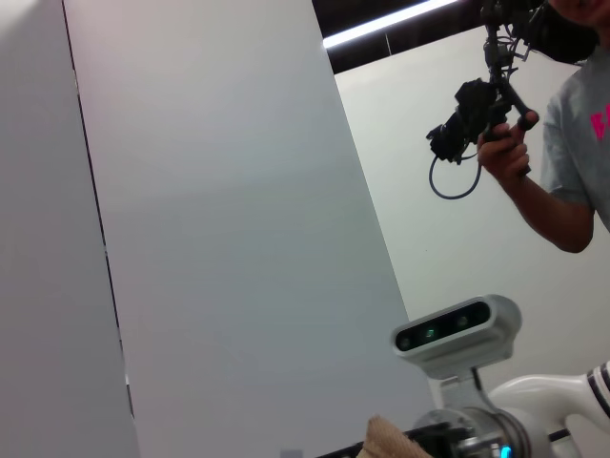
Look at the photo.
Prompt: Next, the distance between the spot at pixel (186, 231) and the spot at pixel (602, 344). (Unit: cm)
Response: 233.4 centimetres

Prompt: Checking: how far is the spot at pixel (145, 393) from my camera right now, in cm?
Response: 85.6 centimetres

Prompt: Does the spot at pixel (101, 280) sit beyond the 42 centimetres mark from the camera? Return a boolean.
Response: True

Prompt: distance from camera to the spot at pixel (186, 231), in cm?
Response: 90.0 centimetres

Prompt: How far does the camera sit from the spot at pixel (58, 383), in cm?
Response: 73.2 centimetres

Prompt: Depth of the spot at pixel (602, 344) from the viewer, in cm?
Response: 259.8 centimetres

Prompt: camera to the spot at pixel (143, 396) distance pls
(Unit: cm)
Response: 85.5 centimetres

